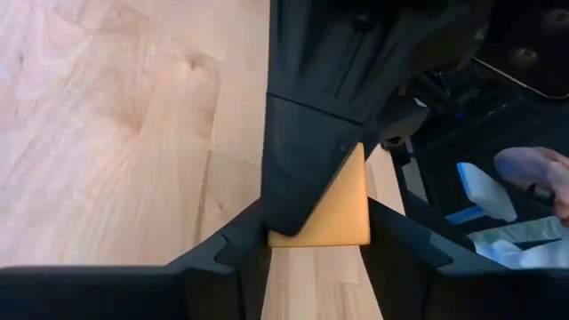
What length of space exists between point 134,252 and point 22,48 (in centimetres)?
13.7

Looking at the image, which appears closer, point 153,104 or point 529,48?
point 529,48

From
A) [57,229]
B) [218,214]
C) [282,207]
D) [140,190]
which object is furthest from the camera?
[218,214]

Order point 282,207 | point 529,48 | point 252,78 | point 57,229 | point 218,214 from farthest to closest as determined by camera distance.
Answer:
1. point 252,78
2. point 218,214
3. point 57,229
4. point 529,48
5. point 282,207

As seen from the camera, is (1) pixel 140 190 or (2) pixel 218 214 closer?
(1) pixel 140 190

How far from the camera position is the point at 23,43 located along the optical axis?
17.0 cm

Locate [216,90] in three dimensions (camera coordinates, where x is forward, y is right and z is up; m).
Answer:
(0.244, -0.060, 0.062)

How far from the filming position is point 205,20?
0.279 m

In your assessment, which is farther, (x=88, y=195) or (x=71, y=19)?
(x=71, y=19)

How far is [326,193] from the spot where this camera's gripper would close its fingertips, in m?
0.027

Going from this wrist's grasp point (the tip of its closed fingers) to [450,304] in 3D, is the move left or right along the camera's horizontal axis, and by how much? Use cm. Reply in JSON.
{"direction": "right", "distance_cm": 2.0}

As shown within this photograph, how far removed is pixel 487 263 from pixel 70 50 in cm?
24.0

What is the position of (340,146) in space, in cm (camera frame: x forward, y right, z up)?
(7.6, 1.4, 0.4)

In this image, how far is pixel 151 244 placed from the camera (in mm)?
160

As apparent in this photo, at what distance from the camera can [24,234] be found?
0.429ft

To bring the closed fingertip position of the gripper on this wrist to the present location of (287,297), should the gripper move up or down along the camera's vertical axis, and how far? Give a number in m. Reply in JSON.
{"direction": "down", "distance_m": 0.071}

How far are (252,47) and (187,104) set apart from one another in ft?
0.395

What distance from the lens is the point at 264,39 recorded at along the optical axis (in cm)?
32.4

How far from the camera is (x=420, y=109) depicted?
133 mm

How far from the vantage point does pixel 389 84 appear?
0.075 metres

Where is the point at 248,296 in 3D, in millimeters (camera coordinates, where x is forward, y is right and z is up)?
(70, -9, -33)

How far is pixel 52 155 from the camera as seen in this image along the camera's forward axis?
151 millimetres

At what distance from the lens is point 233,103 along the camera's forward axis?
0.249 meters

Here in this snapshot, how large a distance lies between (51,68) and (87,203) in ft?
0.292

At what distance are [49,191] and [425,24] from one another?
0.581 feet

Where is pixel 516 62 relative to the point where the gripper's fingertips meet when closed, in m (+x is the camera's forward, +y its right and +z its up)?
(0.005, 0.083, 0.059)

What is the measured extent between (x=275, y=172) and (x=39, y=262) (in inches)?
4.99
